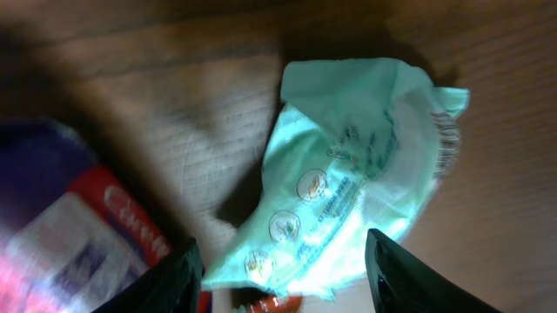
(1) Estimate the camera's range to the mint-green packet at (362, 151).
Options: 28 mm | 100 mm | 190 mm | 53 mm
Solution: 100 mm
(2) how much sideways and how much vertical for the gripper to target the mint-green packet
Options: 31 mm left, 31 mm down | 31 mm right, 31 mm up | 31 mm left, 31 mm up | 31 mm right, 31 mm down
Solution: 31 mm right, 31 mm up
